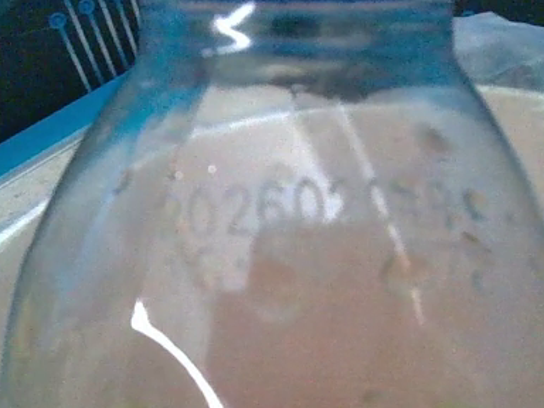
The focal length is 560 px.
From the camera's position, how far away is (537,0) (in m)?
0.423

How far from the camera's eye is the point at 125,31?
0.679 m

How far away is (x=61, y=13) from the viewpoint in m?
0.614

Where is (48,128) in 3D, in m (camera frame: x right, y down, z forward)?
(-0.267, -0.090, 0.672)

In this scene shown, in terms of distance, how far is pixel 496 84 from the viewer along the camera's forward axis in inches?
6.27

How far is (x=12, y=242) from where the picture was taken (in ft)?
0.470

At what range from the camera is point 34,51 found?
61.6 centimetres

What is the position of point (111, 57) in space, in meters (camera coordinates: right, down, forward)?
(-0.194, -0.177, 0.683)

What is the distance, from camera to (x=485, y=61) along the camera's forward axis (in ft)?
0.533

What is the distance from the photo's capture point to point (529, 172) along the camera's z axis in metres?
0.169

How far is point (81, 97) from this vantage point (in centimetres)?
68.6

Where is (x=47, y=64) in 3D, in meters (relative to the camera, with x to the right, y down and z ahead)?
(-0.252, -0.157, 0.634)
